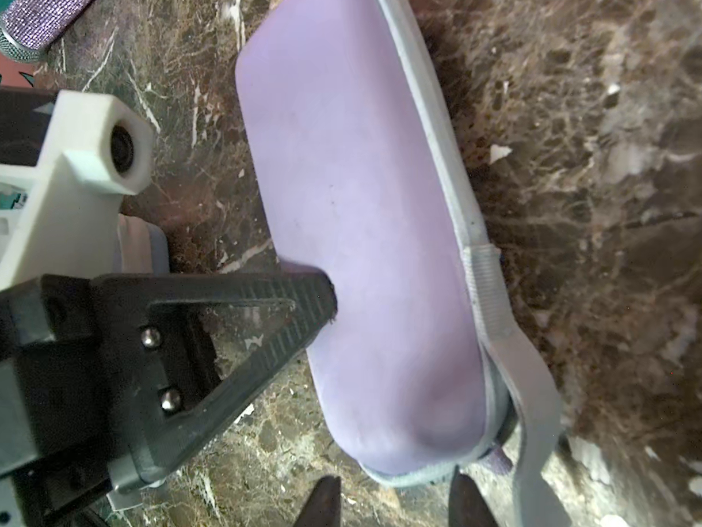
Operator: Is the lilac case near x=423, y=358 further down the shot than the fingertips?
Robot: no
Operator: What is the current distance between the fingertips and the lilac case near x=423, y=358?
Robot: 36 mm
